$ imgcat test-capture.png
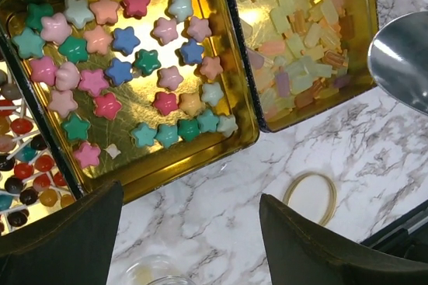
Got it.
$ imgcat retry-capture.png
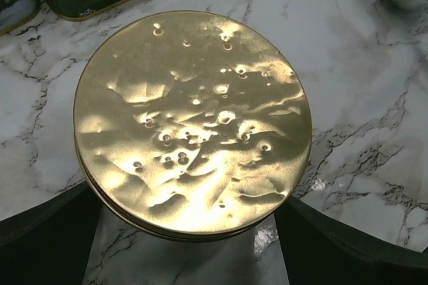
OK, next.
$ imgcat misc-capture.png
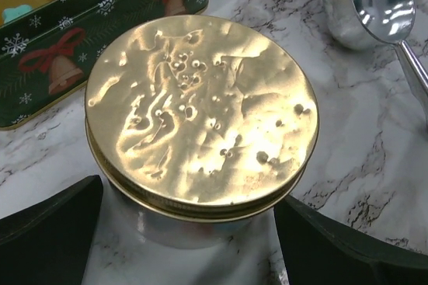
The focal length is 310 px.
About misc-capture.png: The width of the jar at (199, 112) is 0.08 metres.
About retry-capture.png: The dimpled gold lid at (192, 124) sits 0.10 metres from the camera.
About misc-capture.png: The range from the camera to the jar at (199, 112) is 0.10 metres.
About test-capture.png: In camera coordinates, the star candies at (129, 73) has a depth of 0.27 metres.
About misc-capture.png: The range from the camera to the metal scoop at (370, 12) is 0.19 metres.
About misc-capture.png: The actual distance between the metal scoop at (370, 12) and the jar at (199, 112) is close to 0.16 metres.
